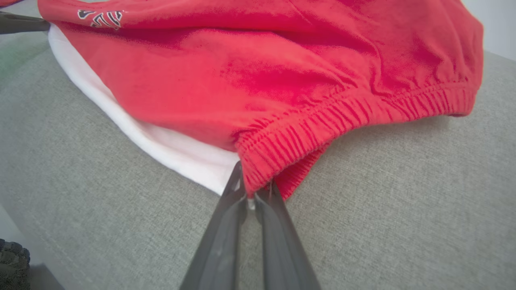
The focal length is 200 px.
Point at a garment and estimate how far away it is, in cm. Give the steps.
Position in the image: (262, 75)
Edge pixels: (116, 98), (474, 98)
Apparent size = 474 − 116 = 358 px
Actual size ≈ 22.9 cm
Distance = focal length × actual size ÷ apparent size = 200 × 22.9 ÷ 358 = 12.8 cm
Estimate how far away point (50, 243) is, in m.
0.10
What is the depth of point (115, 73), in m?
0.14
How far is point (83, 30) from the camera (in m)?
0.16
